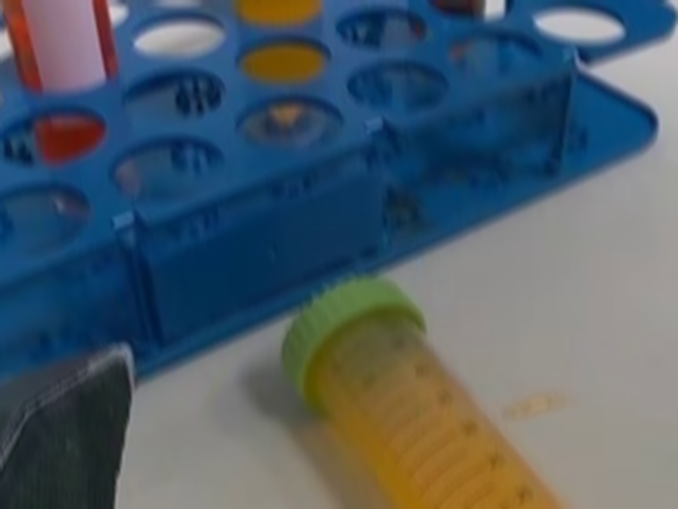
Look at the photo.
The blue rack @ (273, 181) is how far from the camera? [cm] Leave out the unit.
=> 21.8
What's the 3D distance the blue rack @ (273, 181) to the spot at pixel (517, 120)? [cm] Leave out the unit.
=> 9.7
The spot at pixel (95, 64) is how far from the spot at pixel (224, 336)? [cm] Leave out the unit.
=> 8.2
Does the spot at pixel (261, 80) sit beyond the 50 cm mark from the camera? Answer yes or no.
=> No.
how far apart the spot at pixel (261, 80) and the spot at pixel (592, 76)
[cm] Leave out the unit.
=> 13.6
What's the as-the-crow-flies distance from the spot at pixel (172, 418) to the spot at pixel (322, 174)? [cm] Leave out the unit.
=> 7.0
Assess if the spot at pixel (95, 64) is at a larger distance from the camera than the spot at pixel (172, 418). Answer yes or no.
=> Yes.
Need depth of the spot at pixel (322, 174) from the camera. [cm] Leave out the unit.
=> 23.1
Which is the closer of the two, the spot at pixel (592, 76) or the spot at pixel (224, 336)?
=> spot at pixel (224, 336)
